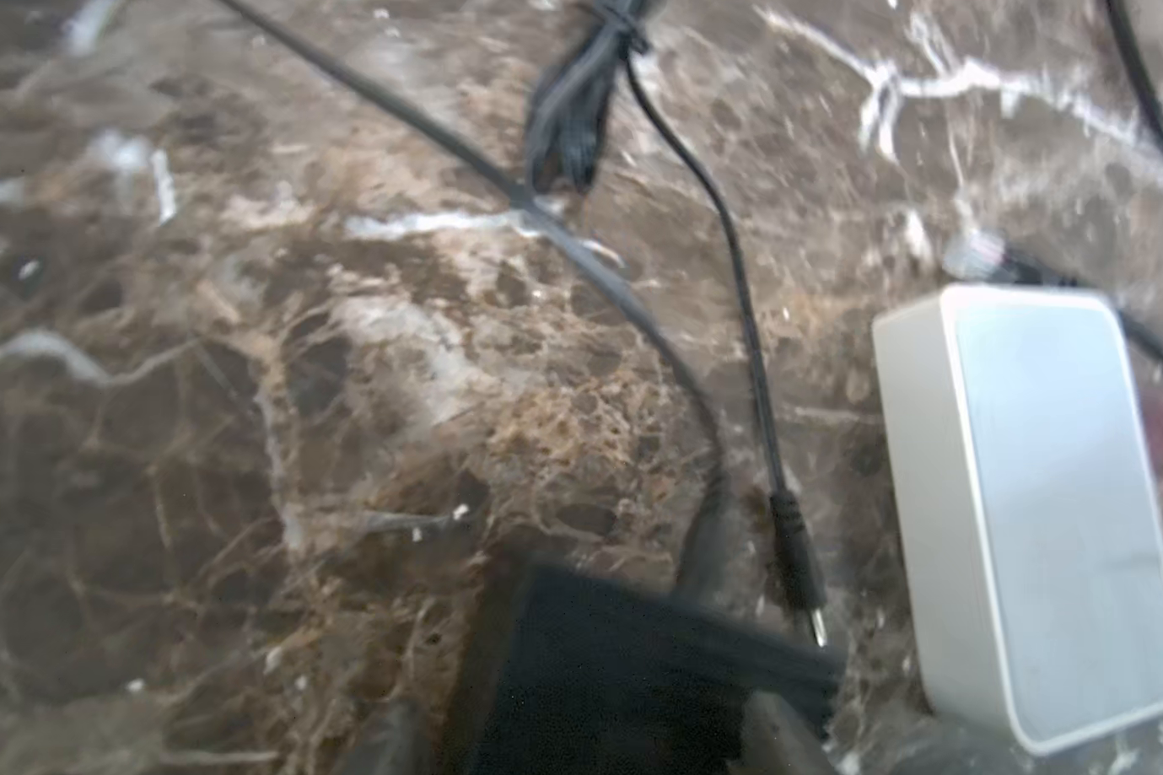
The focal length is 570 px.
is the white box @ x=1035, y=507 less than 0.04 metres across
No.

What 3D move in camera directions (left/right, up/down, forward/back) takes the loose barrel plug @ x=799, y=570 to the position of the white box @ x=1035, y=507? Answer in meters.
Right: 0.058 metres, up: 0.014 metres and forward: 0.001 metres.

